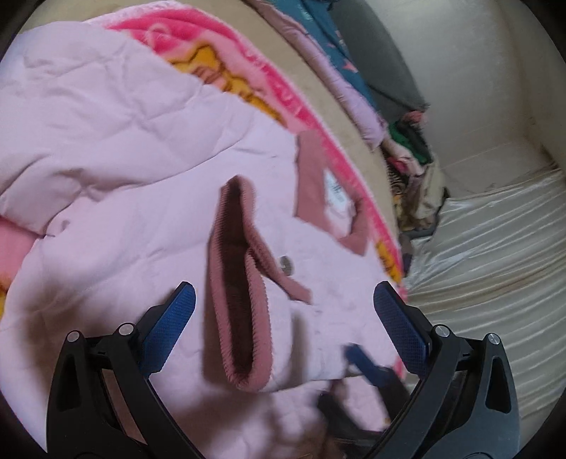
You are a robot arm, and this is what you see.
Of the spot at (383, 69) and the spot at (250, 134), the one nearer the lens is the spot at (250, 134).
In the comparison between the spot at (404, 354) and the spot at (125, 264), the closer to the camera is the spot at (404, 354).
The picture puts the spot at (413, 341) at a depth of 6.4 cm.
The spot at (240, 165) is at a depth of 20.5 cm.
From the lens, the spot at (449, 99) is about 140.5 cm away.
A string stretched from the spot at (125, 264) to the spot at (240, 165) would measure 14.2 cm.
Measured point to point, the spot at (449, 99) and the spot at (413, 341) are 245.6 cm apart.
